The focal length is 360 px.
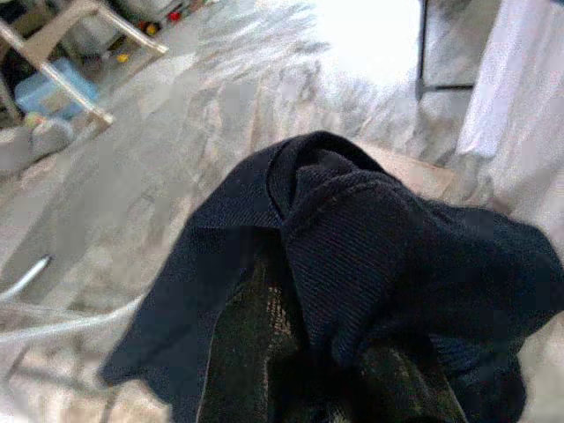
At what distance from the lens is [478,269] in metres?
0.065

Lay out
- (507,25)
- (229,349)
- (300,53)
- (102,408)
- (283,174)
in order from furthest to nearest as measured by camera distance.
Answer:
(300,53), (102,408), (507,25), (283,174), (229,349)

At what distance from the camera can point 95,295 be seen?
3.424 ft

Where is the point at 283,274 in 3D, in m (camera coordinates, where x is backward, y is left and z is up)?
(-0.065, 0.000, -0.012)

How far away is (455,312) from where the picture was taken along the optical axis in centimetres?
6.4

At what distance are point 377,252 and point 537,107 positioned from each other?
2.499ft

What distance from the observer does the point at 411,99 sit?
1121mm

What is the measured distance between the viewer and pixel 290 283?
0.210 ft

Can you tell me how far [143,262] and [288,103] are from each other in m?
0.720

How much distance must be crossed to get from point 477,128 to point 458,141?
0.188 m

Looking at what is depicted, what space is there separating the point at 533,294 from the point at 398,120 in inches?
43.03

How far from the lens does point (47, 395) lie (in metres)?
0.912

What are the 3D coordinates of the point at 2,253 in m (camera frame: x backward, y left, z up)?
(-1.282, 1.014, -0.154)

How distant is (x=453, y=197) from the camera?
885mm

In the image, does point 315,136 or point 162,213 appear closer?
point 315,136

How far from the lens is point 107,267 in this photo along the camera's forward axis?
3.568ft

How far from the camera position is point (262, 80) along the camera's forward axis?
4.611 ft

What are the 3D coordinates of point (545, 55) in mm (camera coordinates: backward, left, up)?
(-602, -439, 261)

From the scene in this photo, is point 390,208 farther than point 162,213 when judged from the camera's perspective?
No

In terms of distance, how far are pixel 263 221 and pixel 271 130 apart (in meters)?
1.173

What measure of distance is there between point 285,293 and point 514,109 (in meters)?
0.814

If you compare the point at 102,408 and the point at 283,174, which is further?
the point at 102,408

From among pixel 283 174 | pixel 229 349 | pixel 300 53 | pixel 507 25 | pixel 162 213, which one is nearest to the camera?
pixel 229 349
